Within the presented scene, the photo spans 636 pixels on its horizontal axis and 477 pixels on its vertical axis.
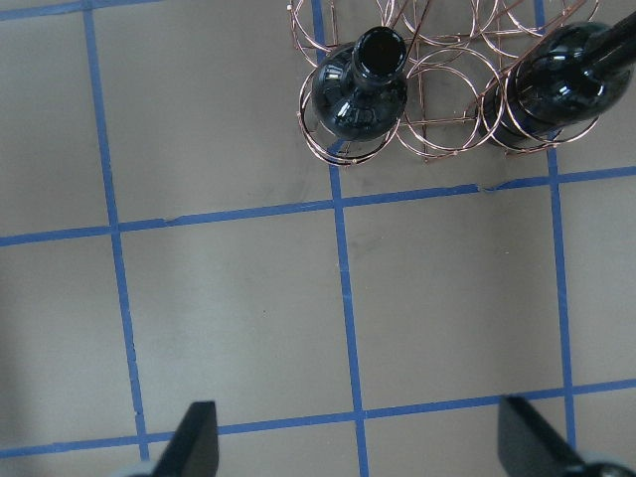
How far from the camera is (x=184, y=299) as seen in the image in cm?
51.0

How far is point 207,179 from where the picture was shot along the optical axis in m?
0.50

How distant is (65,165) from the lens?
1.635 feet

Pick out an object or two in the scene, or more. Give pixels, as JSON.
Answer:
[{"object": "basket", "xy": [436, 149]}]

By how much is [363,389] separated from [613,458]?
302mm

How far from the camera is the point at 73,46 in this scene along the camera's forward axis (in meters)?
0.49

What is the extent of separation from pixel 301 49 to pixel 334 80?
0.19 meters

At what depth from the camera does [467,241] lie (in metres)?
0.51

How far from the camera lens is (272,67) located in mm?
493

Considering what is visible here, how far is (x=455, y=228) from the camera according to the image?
507 mm

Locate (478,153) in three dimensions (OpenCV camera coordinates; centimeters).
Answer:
(17.2, -9.2, 50.2)

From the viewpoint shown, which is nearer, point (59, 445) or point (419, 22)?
point (419, 22)

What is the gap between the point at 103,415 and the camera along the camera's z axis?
1.700ft

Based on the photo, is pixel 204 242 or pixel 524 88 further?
pixel 204 242

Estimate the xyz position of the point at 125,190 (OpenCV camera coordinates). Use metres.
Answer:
(-0.211, -0.052, 0.501)

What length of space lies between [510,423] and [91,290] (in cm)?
48.3

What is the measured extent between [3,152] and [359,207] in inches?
15.32

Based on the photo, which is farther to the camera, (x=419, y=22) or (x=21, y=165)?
(x=21, y=165)
